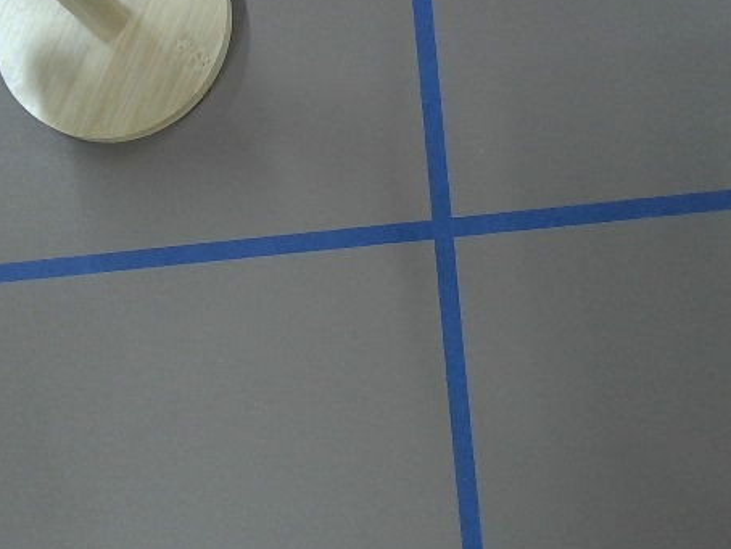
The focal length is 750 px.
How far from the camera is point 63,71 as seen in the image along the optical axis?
1.307 ft

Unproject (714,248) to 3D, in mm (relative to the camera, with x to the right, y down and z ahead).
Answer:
(173, -13, 368)

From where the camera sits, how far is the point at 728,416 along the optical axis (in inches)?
14.18

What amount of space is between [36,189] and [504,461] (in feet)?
0.939

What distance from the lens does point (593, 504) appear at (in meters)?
0.363

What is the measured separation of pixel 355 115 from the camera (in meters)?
0.394

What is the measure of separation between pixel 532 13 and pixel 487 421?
0.688ft

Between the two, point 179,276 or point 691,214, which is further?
point 179,276

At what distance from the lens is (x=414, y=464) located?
0.375m

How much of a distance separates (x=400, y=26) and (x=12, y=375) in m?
0.276

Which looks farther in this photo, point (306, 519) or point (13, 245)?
point (13, 245)

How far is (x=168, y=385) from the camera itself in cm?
39.2

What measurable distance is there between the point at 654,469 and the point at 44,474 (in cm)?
31.3

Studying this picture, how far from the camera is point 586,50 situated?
1.259ft

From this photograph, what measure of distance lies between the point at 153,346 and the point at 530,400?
0.645ft

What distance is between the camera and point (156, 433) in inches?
15.38

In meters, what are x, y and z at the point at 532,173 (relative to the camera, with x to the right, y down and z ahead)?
(0.085, -0.052, 0.381)

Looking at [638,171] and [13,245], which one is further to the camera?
[13,245]

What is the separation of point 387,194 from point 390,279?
0.145ft

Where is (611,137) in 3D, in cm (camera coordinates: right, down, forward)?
(12.4, -6.9, 37.9)

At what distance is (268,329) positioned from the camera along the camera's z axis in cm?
38.9
